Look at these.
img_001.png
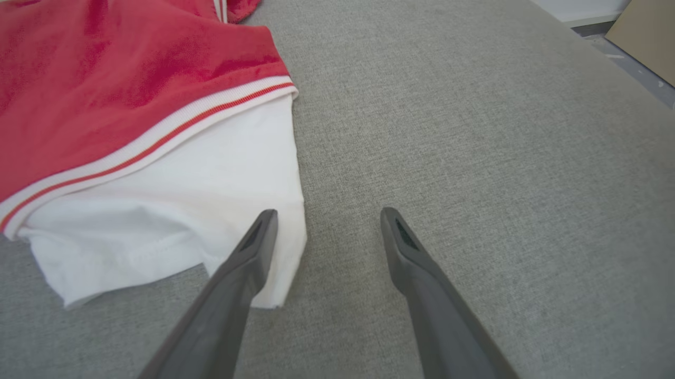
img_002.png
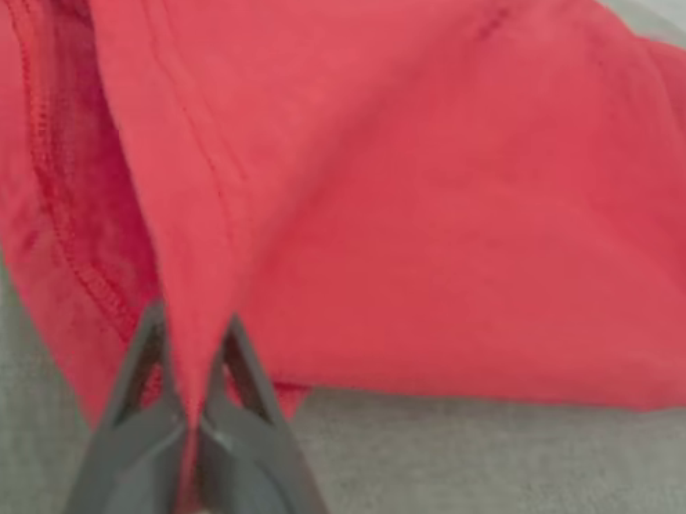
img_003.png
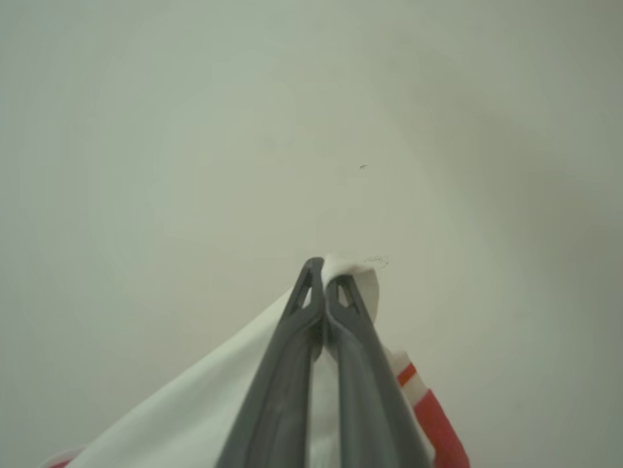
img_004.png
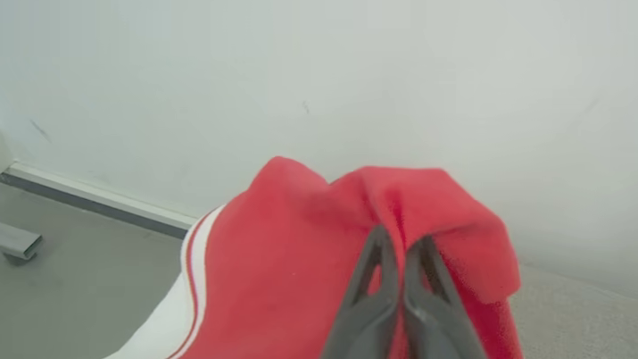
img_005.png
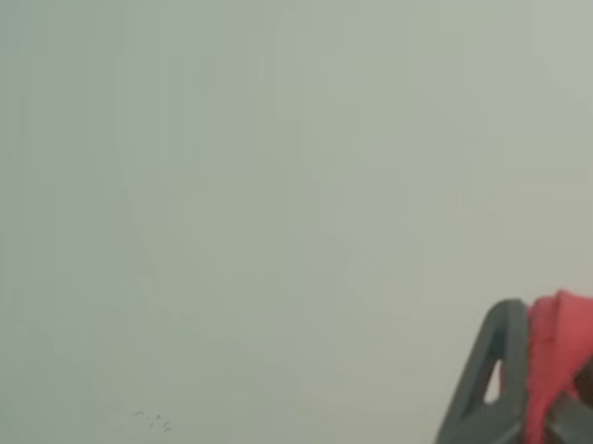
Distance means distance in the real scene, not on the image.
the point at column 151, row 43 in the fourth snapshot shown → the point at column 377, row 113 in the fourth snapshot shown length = 28.7 cm.
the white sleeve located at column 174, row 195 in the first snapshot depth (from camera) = 12.4 cm.
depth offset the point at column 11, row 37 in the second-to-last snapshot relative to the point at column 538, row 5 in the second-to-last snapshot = 24.8 cm.
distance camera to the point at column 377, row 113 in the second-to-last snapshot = 51.8 cm.
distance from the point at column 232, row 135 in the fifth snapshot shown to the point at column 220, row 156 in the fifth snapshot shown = 1.4 cm.
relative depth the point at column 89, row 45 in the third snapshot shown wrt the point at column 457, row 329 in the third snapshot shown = 10.7 cm.
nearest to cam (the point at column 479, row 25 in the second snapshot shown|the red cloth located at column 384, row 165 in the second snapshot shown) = The red cloth located at column 384, row 165 in the second snapshot shown.
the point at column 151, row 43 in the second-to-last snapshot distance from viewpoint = 57.0 cm.
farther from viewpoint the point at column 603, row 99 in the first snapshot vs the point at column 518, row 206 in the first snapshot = The point at column 603, row 99 in the first snapshot.
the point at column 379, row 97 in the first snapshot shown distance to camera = 15.6 cm.
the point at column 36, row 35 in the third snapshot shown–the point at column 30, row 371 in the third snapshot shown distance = 41.6 cm.
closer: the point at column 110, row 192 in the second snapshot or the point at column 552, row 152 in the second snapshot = The point at column 110, row 192 in the second snapshot.
